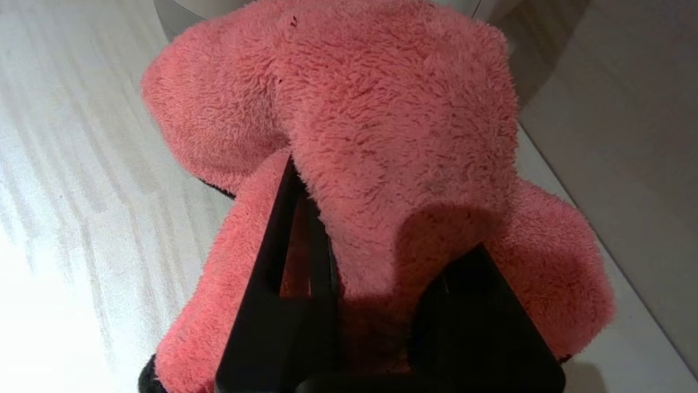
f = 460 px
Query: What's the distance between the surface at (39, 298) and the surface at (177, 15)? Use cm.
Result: 14.3 centimetres.
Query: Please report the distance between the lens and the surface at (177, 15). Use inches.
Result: 8.1 inches.
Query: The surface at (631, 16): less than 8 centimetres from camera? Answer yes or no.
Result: No.
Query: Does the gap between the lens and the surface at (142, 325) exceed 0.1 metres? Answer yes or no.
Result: Yes.
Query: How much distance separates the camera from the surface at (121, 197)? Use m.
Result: 0.217 metres.
